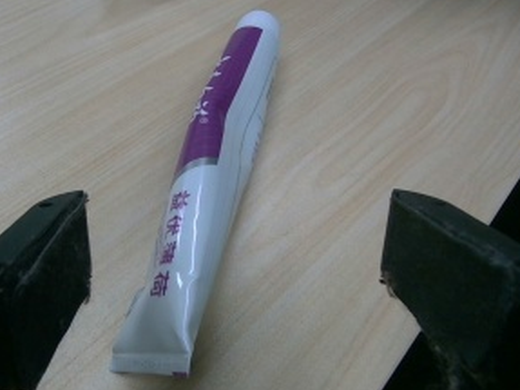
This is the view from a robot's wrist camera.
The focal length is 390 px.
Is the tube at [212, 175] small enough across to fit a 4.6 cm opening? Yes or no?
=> Yes.
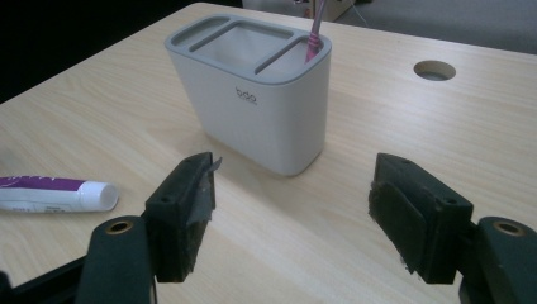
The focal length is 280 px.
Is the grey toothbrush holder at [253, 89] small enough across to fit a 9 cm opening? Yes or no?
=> No.
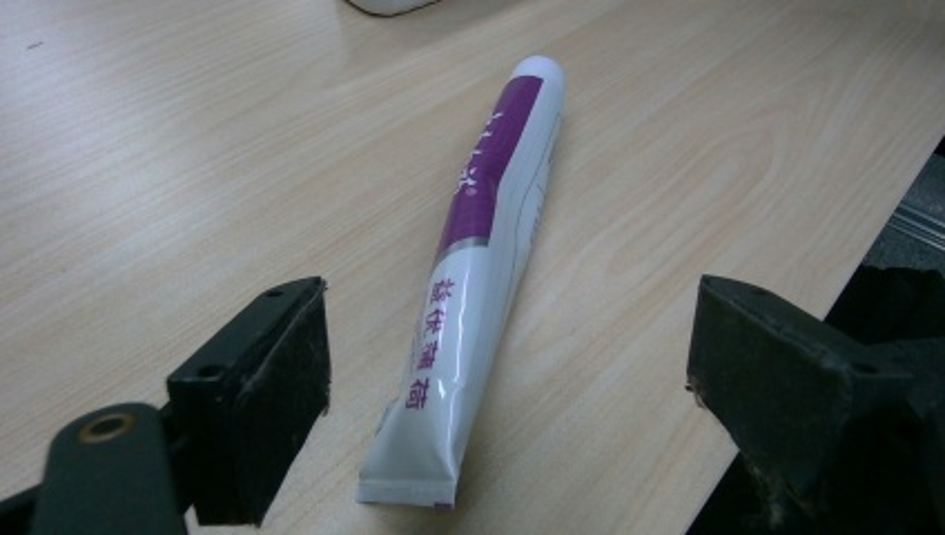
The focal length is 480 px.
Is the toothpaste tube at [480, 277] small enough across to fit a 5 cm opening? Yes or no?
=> Yes.
